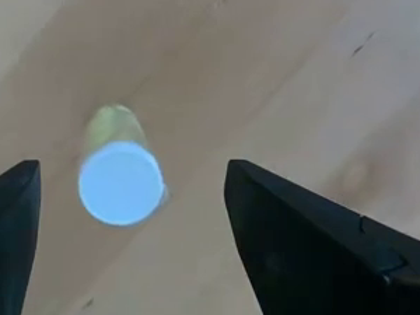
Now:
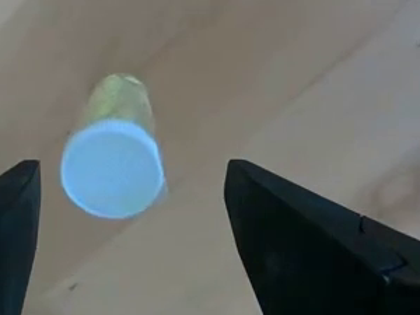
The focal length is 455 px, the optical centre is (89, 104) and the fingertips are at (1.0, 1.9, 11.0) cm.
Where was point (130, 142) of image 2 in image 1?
[133, 158]
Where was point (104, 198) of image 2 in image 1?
[114, 208]
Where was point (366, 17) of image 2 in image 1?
[307, 35]
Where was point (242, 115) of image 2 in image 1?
[220, 124]
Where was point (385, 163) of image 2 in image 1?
[343, 153]
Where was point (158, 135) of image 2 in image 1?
[153, 149]
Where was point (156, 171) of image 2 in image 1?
[157, 180]
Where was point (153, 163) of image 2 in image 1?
[154, 173]
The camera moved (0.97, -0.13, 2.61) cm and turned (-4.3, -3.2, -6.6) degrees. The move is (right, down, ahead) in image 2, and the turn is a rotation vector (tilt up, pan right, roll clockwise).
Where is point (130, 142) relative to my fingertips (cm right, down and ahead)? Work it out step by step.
Match in image 1: (133, 158)
Lens distortion: small
Without the rotation = (133, 158) rotated by (4.3, 3.2, 6.6) degrees = (154, 130)
Parallax in x = 154 − 130 = 24 px
Pixels from centre = 154 − 89 = 65 px
Depth = (focal length × move right − pixels from centre × move ahead) / parallax = (455 × 0.97 − 65 × 2.61) / 24 = (441.35 − 169.65) / 24 = 271.7 / 24 = 11.3 cm
Right of the camera = (x − centre x) × depth / focal length = (130 − 89) × 11.3 / 455 = 1.0 cm
Down from the camera = (y − centre y) × depth / focal length = (142 − 104) × 11.3 / 455 = 0.9 cm
From the fingertips = (right, down, depth) − fingertips = (1.0, 0.9, 11.3) − (1.0, 1.9, 11.0) = (0.0, -1.0, 0.3) cm
Between the fingers? maybe
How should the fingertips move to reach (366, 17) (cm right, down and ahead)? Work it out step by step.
Match in image 1: (307, 35)
Lens distortion: small
Without the rotation = (307, 35) rotated by (4.3, 3.2, 6.6) degrees = (351, 25)
Parallax in x = 351 − 366 = -15 px
Pixels from centre = 351 − 89 = 262 px
Depth = (focal length × move right − pixels from centre × move ahead) / parallax = (455 × 0.97 − 262 × 2.61) / (-15) = (441.35 − 683.82) / (-15) = -242.47 / (-15) = 16.2 cm
Right of the camera = (x − centre x) × depth / focal length = (366 − 89) × 16.2 / 455 = 9.9 cm
Down from the camera = (y − centre y) × depth / focal length = (17 − 104) × 16.2 / 455 = -3.1 cm
From the fingertips = (right, down, depth) − fingertips = (9.9, -3.1, 16.2) − (1.0, 1.9, 11.0) = (8.9, -5.0, 5.2) cm
Between the fingers? no
